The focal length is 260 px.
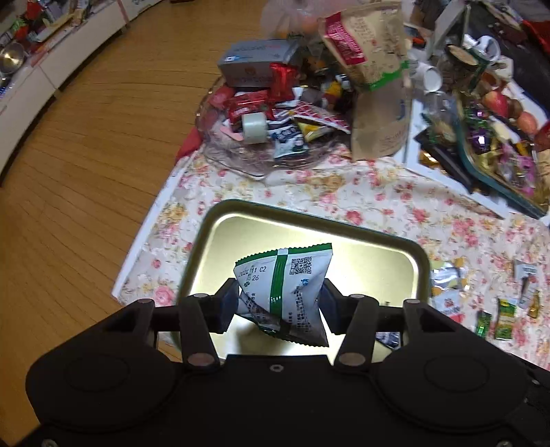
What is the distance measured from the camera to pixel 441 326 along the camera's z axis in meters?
0.071

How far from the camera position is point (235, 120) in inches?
14.51

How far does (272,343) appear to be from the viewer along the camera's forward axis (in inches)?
11.30

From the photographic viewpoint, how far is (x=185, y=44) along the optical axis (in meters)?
1.031

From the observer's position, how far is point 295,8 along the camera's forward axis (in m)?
0.260

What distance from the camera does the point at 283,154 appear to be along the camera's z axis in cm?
35.8

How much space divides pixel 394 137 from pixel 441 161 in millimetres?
101

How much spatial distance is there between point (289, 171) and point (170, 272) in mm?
213

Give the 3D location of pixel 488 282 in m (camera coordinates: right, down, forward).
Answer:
(0.340, 0.094, 0.300)

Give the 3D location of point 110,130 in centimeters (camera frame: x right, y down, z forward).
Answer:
(-67.8, -37.9, 83.1)

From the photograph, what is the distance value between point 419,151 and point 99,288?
0.869 m

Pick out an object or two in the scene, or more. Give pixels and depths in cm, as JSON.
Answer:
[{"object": "gold metal tray", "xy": [309, 220], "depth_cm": 33.0}]

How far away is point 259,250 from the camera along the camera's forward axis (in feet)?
1.085

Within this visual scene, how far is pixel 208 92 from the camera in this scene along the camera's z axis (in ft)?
1.320

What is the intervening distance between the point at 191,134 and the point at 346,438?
444 millimetres

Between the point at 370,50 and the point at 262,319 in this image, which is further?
the point at 370,50

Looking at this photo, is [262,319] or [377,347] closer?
[262,319]

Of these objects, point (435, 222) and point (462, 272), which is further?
point (435, 222)
